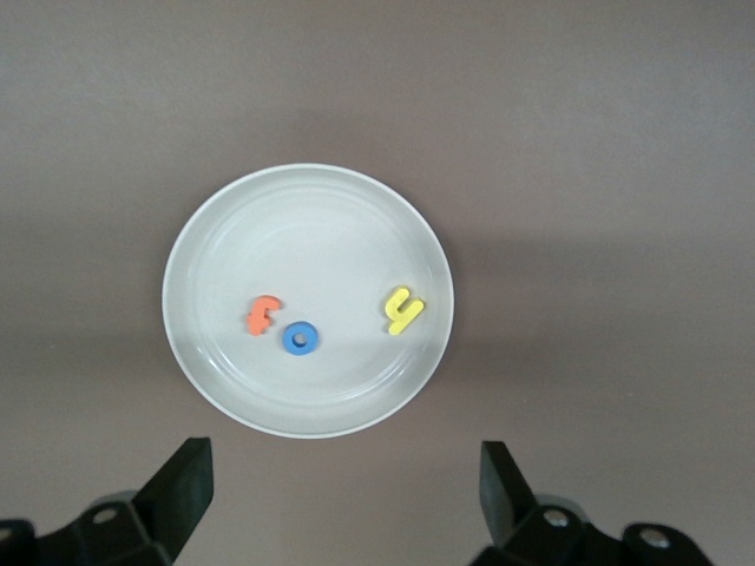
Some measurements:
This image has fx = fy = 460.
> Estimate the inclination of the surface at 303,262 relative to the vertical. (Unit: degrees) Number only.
89
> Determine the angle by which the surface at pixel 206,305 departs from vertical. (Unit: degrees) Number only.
67
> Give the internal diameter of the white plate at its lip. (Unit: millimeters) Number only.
190
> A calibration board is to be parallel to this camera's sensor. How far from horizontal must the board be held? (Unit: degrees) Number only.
15
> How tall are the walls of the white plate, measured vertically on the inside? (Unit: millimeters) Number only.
21
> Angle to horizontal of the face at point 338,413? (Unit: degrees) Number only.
34
